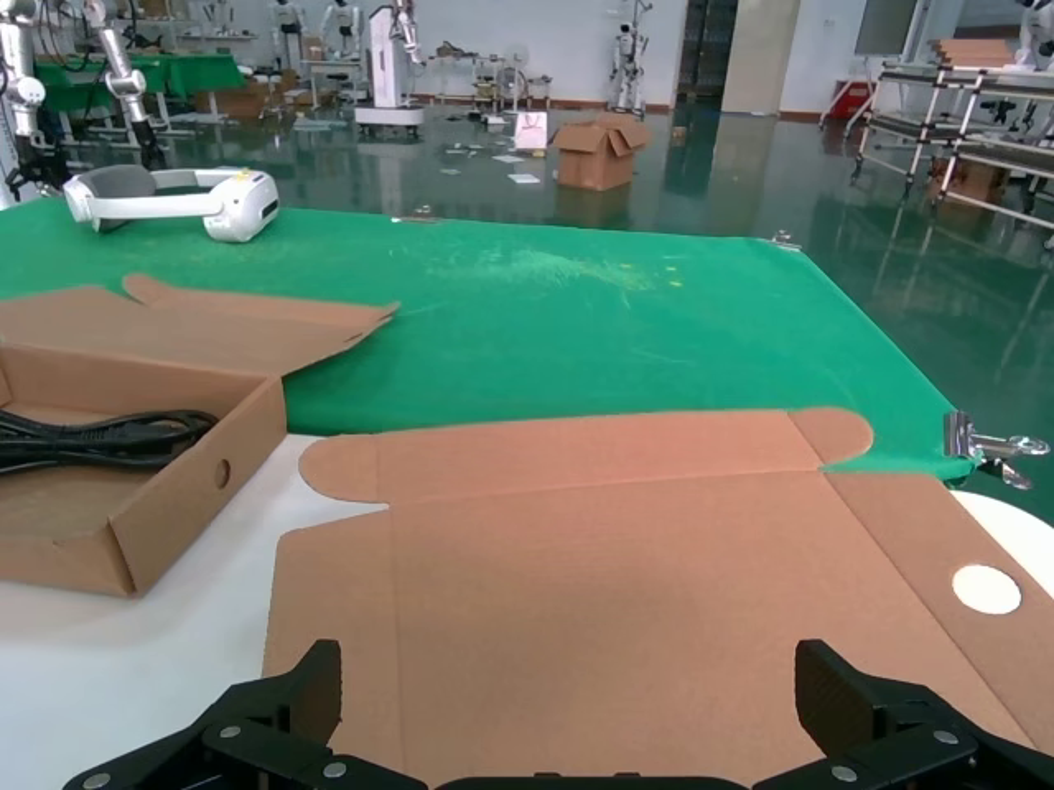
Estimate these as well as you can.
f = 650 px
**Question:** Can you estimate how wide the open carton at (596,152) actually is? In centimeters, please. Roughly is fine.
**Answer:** 49

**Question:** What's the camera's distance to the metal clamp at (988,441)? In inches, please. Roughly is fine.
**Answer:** 20

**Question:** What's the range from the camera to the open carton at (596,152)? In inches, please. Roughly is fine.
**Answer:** 142

